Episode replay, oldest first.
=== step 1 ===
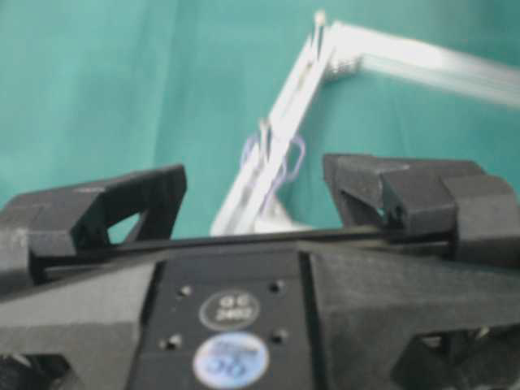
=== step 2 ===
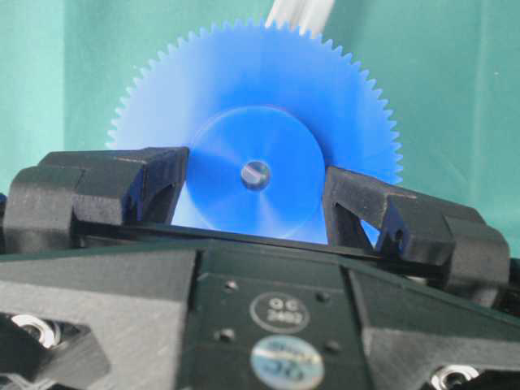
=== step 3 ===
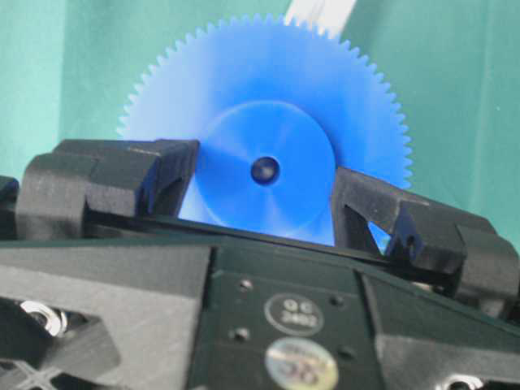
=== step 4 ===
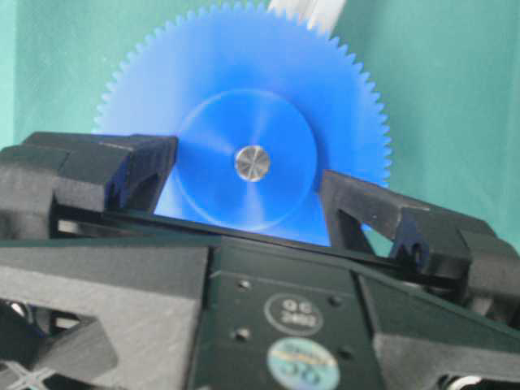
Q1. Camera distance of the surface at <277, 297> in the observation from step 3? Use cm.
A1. 8.7cm

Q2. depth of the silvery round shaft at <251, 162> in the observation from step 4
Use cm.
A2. 17.5cm

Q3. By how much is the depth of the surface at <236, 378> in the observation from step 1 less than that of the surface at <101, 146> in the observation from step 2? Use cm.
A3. 21.3cm

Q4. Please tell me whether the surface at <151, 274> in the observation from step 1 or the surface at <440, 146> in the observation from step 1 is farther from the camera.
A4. The surface at <440, 146> in the observation from step 1

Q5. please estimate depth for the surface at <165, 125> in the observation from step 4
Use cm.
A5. 17.4cm

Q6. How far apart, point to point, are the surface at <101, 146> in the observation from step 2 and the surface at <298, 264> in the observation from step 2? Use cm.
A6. 21.4cm

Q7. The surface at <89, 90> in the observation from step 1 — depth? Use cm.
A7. 48.1cm

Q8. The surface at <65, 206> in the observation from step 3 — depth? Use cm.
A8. 11.4cm

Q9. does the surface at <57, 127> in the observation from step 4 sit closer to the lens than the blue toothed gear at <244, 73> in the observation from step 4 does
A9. No

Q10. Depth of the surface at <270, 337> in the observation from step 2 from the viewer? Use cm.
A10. 7.9cm

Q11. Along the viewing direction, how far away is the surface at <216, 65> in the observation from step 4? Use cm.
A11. 17.2cm

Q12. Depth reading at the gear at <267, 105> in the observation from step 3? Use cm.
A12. 17.2cm

